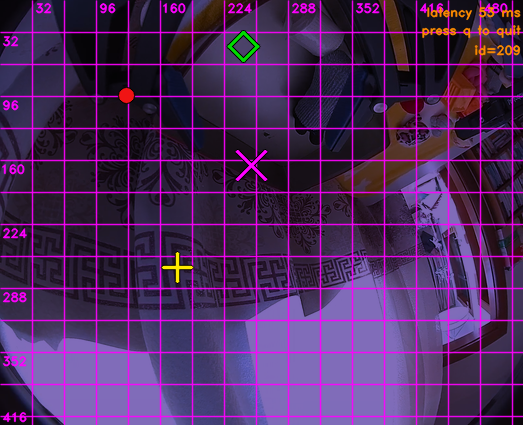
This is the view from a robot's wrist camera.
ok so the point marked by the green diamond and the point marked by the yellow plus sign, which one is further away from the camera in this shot the point marked by the green diamond
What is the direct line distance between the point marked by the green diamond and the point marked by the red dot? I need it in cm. 13.3 centimeters
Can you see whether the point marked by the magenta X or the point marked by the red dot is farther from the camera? the point marked by the magenta X
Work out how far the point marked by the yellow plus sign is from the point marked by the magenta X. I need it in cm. 17.0 centimeters
